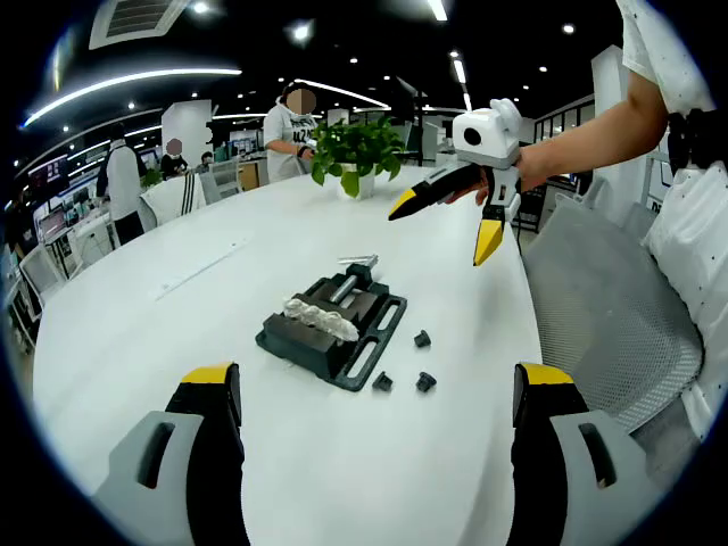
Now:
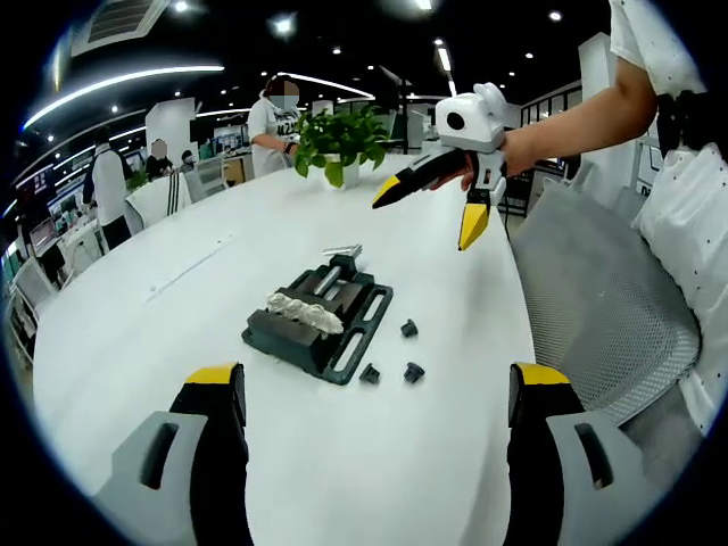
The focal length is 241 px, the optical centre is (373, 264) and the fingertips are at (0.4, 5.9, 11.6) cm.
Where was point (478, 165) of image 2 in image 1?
[493, 181]
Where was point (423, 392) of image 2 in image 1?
[433, 401]
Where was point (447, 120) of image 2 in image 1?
[464, 135]
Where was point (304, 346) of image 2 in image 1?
[319, 352]
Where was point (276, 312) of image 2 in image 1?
[293, 317]
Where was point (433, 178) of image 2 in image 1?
[449, 191]
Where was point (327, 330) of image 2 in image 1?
[342, 337]
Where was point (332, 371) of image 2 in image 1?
[345, 377]
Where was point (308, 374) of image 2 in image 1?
[321, 380]
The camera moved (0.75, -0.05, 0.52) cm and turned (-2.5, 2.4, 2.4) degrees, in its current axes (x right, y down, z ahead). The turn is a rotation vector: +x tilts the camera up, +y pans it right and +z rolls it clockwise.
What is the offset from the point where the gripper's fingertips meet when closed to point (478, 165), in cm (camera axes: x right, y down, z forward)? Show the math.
Match in image 1: (493, 181)
Lens distortion: too large to triangulate
Estimated depth ≈ 24.5 cm
Right of the camera ≈ 12.2 cm
Down from the camera ≈ -11.5 cm
From the fingertips = (right, down, depth) - fingertips = (12.2, -11.5, 24.5) - (0.4, 5.9, 11.6) = (11.8, -17.4, 12.9) cm
Between the fingers? no
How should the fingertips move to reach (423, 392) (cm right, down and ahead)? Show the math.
Match in image 1: (433, 401)
Lens distortion: too large to triangulate
Estimated depth ≈ 19.3 cm
Right of the camera ≈ 4.5 cm
Down from the camera ≈ 11.6 cm
From the fingertips = (right, down, depth) - fingertips = (4.5, 11.6, 19.3) - (0.4, 5.9, 11.6) = (4.1, 5.7, 7.7) cm
Between the fingers? no
